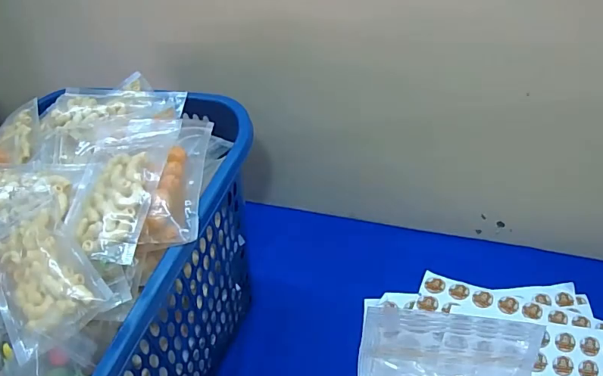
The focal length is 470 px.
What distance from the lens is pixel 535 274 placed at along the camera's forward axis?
25.72 inches

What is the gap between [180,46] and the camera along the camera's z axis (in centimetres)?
68.8

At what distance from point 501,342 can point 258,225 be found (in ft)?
1.985

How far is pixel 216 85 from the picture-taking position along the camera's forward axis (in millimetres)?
689

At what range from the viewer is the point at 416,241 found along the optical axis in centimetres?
73.9

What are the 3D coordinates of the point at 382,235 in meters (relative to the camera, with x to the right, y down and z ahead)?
(0.134, 0.078, 0.759)

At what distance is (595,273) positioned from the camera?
0.629 meters

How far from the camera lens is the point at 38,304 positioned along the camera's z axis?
315 millimetres

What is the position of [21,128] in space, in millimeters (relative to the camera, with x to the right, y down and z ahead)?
(-369, -86, 527)

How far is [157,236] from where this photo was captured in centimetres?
39.1

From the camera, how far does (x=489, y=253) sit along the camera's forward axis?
698 mm

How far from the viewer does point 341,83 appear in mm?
633

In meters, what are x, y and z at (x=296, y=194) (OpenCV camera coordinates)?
(-0.008, 0.010, 0.784)

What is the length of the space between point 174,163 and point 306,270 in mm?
340
